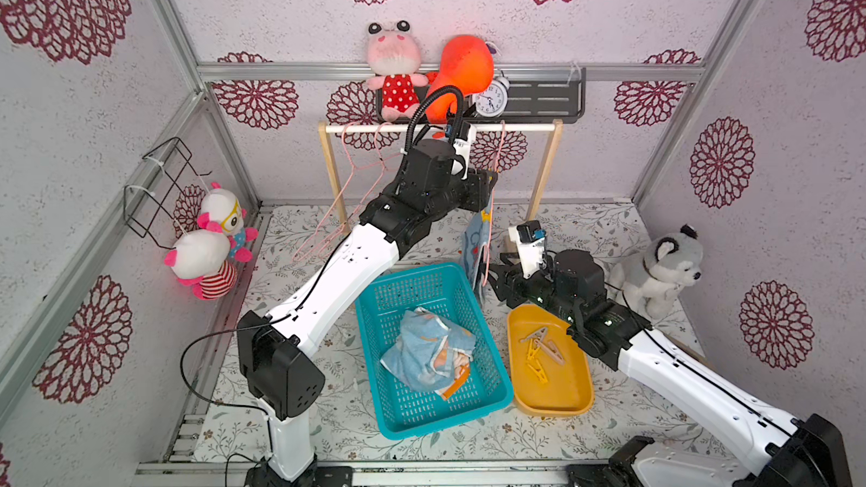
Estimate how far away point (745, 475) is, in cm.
49.0
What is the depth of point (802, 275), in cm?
74.2
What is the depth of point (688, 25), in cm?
88.7
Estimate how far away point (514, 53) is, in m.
0.936
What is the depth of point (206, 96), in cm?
96.6
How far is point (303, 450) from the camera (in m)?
0.633
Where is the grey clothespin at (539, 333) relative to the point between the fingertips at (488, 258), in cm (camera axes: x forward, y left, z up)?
18.4, -14.6, -18.5
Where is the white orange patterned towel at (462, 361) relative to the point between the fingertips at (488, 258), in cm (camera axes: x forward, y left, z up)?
12.7, 4.0, -23.4
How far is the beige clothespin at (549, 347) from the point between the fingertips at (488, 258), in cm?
30.7
